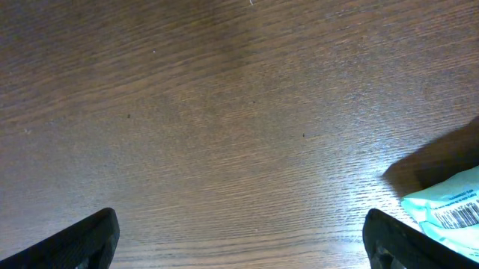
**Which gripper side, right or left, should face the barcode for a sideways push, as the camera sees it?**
right

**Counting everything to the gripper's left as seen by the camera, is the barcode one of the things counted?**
no

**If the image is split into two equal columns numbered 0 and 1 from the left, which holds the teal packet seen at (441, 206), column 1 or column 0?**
column 1

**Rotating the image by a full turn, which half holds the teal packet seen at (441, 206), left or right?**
right

